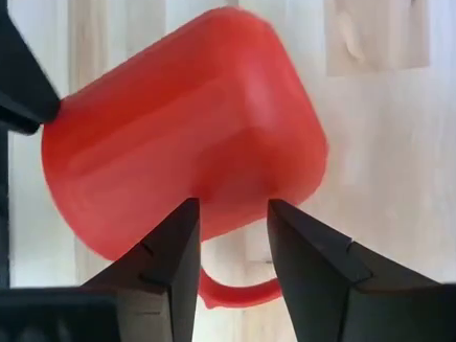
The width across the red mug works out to 9.3 cm.
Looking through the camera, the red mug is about 10.3 cm away.
